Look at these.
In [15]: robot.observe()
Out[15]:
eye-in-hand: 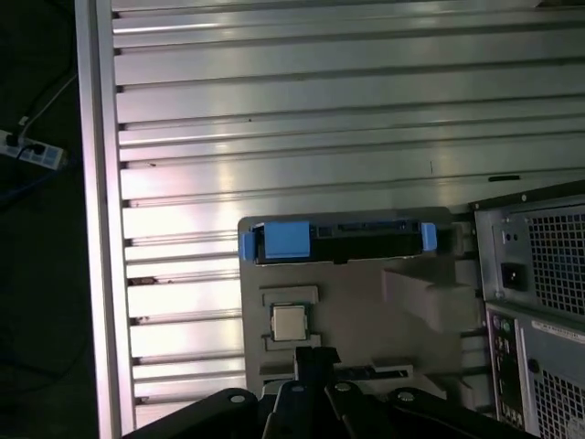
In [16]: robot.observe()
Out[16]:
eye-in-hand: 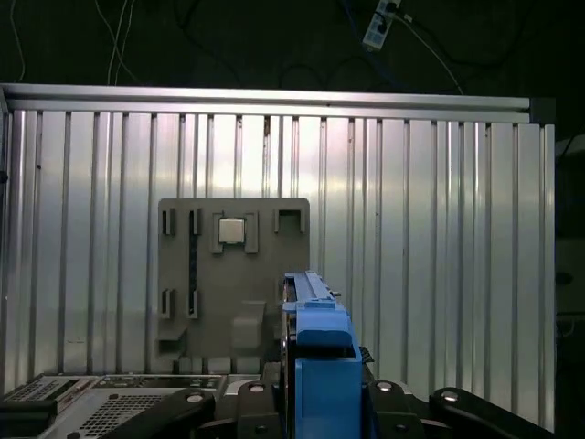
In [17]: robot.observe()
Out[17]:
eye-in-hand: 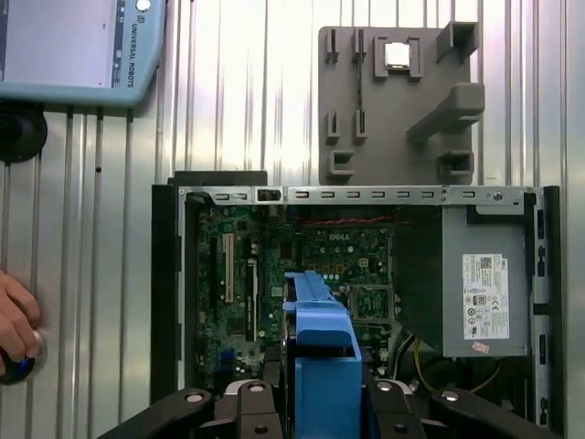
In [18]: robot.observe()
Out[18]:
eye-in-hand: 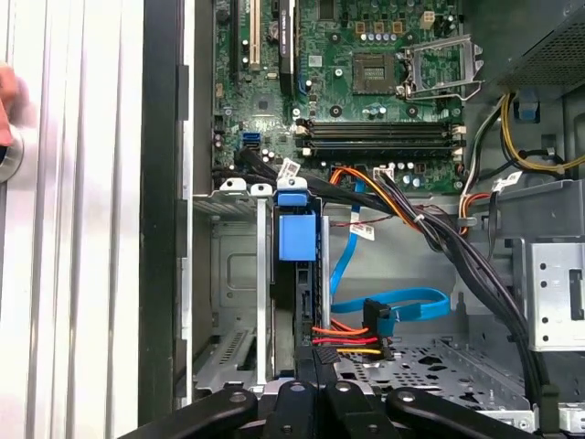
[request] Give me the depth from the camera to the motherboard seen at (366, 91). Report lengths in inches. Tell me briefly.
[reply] That's 13.9 inches.
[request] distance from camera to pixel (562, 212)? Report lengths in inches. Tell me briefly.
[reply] That's 8.8 inches.
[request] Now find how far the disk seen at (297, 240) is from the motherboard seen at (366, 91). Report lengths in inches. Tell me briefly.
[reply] It comes to 8.3 inches.
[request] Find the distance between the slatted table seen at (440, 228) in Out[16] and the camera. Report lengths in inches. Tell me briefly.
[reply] About 20.3 inches.
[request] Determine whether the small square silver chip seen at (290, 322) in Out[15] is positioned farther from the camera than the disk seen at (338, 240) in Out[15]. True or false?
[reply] True
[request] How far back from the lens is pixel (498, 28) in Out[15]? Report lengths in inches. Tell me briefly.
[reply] The camera is 15.3 inches from pixel (498, 28) in Out[15].
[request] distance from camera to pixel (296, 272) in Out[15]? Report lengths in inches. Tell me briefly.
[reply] The camera is 14.2 inches from pixel (296, 272) in Out[15].
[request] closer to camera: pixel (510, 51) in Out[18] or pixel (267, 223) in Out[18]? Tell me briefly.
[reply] Pixel (267, 223) in Out[18] is the nearer one.
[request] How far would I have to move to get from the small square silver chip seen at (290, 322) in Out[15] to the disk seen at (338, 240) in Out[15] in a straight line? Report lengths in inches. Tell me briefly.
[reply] Estimated: 6.2 inches.
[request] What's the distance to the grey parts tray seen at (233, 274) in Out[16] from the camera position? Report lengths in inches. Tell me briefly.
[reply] 19.5 inches, roughly.
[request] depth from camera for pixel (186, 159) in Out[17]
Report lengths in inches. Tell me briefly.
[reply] 19.1 inches or so.
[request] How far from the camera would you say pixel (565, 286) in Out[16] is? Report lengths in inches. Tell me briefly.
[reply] Pixel (565, 286) in Out[16] sits about 37.4 inches away.
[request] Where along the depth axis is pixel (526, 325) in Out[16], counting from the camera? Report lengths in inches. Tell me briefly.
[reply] Roughly 20.3 inches.
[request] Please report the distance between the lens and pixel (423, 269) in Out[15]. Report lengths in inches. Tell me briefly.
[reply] The camera is 14.4 inches from pixel (423, 269) in Out[15].
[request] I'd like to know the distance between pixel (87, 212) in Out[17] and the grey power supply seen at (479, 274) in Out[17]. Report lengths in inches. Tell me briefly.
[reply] Roughly 18.6 inches.
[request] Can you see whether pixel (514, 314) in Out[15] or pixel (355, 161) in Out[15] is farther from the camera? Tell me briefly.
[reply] I'd go with pixel (355, 161) in Out[15].
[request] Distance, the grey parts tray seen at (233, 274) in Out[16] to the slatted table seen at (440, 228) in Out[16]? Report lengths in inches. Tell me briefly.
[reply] Straight line: 11.8 inches.
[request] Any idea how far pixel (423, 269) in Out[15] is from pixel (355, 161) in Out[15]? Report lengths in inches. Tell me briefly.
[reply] Roughly 5.1 inches in a straight line.
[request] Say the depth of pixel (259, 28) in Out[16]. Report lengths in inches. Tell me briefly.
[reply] Around 53.0 inches.
